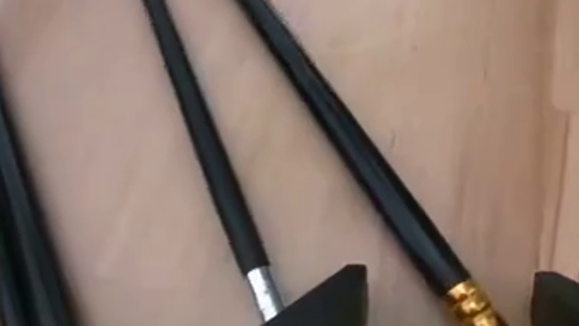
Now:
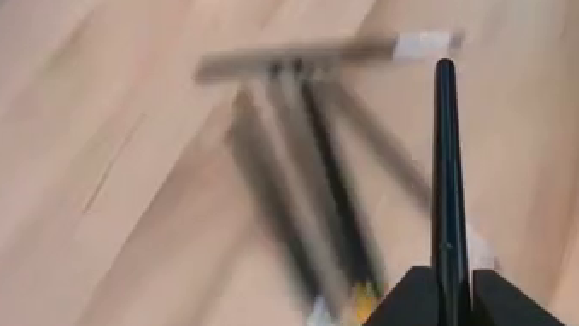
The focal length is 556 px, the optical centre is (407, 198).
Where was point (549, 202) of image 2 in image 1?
[493, 127]
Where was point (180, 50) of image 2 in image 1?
out of view
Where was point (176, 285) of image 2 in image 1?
out of view
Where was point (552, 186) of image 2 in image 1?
[495, 93]
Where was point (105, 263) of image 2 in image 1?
out of view
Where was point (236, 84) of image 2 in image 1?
out of view
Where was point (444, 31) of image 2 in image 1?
out of view
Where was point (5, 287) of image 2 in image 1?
out of view
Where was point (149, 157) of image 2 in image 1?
out of view
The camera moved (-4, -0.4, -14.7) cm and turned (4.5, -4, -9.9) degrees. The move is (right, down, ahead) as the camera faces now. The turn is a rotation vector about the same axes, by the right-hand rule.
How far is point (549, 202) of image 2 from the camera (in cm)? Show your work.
Same point in image 1: (493, 127)
Lens distortion: small
Corrected for the turn = (493, 127) rotated by (-4.5, 4, 9.9) degrees = (540, 189)
Shift in y = 189 - 202 = -13 px
Pixels from centre = 189 - 198 = -9 px
Depth = (focal length · move down - pixels from centre · move ahead) / shift = (556 · (-0.4) - (-9) · (-14.7)) / (-13) = (-222.4 - 132.3) / (-13) = -354.7 / (-13) = 27.3 cm
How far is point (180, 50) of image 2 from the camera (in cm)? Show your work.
Same point in image 1: out of view, so can't triangulate
Estimated depth ≈ 29.3 cm
